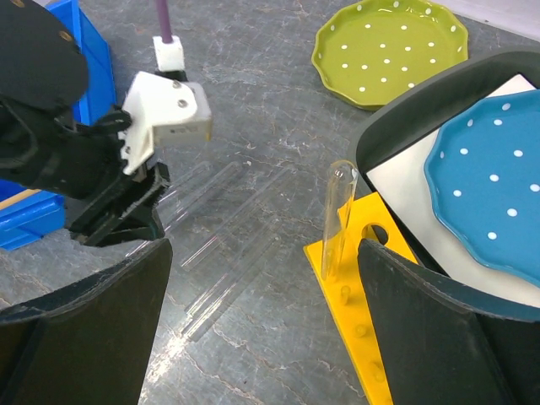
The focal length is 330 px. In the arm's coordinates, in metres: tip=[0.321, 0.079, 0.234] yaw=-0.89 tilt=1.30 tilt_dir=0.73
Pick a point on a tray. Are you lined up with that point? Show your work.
Tray: pixel (483, 164)
Where the gripper would land if lowered vertically: (302, 310)
Gap right in the picture ≈ 0.188 m
Gap up in the picture ≈ 0.124 m
Picture right, in the arm's axes = (cos(yaw), sin(yaw)) = (cos(-0.89), sin(-0.89)) = (0.629, -0.777)
Picture up, in the arm's axes = (-sin(yaw), cos(yaw)) = (0.777, 0.629)
Move = gap right × picture right + gap up × picture up = 0.188 × (0.629, -0.777) + 0.124 × (0.777, 0.629) = (0.215, -0.068) m
New position = tip + move = (0.321, 0.079) + (0.215, -0.068) = (0.536, 0.011) m
Length of the move = √(0.215² + (-0.068)²) = 0.225 m
Lined up (within 0.02 m)? 0.225 ≥ 0.02, so no
